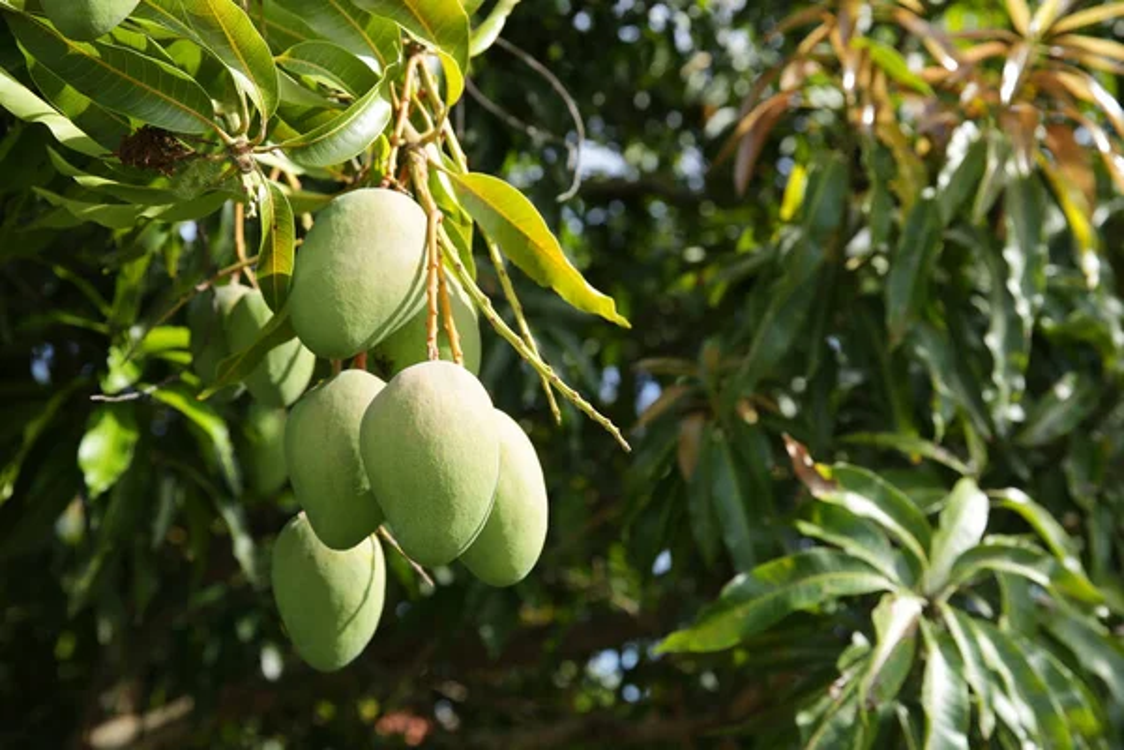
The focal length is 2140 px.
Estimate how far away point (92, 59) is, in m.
1.197
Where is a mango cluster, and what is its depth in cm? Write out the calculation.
Position in the image: (377, 426)
Edges: (332, 205), (369, 640)
Apparent size = sqrt((369 - 332)^2 + (640 - 205)^2) = 437 px
Physical size ≈ 23.5 cm
Depth = focal length * physical size / apparent size = 2140 * 23.5 / 437 = 115.1 cm
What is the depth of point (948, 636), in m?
1.779
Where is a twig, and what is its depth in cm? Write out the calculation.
Position in the image: (525, 347)
Edges: (441, 244), (628, 450)
Apparent size = sqrt((628 - 441)^2 + (450 - 244)^2) = 278 px
Physical size ≈ 15.7 cm
Depth = focal length * physical size / apparent size = 2140 * 15.7 / 278 = 120.9 cm
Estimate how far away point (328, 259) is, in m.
1.139
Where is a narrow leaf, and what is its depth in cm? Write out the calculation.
Position in the image: (120, 77)
Edges: (8, 21), (216, 126)
Apparent size = sqrt((216 - 8)^2 + (126 - 21)^2) = 233 px
Physical size ≈ 13.1 cm
Depth = focal length * physical size / apparent size = 2140 * 13.1 / 233 = 120.3 cm
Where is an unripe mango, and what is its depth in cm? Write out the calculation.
Position in the image: (433, 458)
Edges: (428, 362), (437, 565)
Apparent size = sqrt((437 - 428)^2 + (565 - 362)^2) = 203 px
Physical size ≈ 10.5 cm
Depth = focal length * physical size / apparent size = 2140 * 10.5 / 203 = 110.7 cm
